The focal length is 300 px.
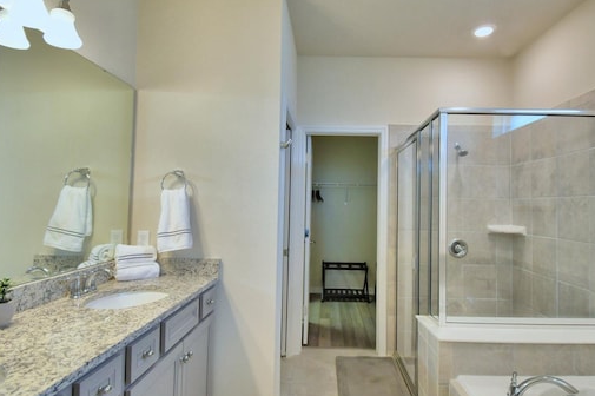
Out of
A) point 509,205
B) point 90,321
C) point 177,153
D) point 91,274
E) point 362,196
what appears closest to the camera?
point 90,321

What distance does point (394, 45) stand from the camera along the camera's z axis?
8.30 ft

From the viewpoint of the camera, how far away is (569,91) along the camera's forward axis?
195 centimetres

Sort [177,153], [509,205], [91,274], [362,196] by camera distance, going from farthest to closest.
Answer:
[362,196] > [509,205] > [177,153] > [91,274]

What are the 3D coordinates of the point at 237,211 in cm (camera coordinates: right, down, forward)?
(-36, 8, 190)

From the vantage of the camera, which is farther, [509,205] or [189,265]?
[509,205]

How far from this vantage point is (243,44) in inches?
75.6

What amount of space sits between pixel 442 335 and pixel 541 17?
2.33 m

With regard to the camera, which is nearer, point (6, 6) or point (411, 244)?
point (6, 6)

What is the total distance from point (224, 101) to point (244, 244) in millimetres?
899

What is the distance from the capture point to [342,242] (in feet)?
14.9

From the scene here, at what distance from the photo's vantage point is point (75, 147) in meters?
1.62

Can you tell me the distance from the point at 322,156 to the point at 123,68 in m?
3.03

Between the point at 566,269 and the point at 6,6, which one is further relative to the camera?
the point at 566,269

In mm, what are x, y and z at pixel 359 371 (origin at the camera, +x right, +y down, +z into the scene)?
(517, 1406, 2420)

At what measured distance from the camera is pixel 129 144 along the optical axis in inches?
76.8

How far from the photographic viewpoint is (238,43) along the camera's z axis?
1.92 meters

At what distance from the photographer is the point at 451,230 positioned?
90.6 inches

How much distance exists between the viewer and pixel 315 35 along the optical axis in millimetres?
2485

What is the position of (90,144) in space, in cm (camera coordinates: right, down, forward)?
(-109, -29, 170)

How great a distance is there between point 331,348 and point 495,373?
5.31 feet

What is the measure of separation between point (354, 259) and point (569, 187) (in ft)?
9.84

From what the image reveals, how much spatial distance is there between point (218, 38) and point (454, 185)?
6.48 ft
